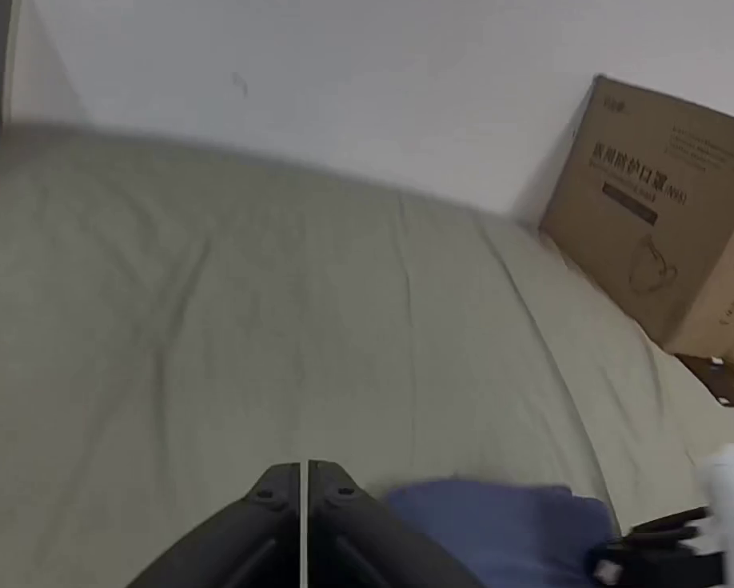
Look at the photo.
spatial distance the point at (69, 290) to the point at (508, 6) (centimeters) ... 113.2
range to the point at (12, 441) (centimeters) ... 24.2
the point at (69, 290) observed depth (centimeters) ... 39.9
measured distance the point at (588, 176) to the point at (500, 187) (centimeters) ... 25.4
